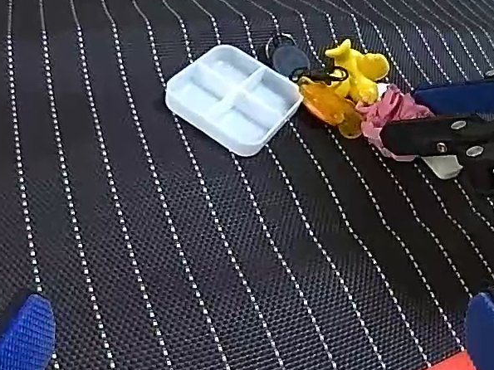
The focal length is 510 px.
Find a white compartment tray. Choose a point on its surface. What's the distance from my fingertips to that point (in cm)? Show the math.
Where the fingertips would meet: pixel (258, 290), depth ≈ 13.1 cm
White compartment tray: pixel (228, 94), depth ≈ 25.9 cm
Forward = object depth - fingertip depth = 25.9 - 13.1 = 12.8 cm
Right of the fingertips ≈ -1.5 cm
Down from the fingertips ≈ -6.7 cm
Straight-line distance = √(forward² + right² + down²) = √(12.8² + (-1.5)² + (-6.7)²) = 14.5 cm
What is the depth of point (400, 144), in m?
0.245
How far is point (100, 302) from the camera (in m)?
0.182
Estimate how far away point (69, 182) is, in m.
0.214
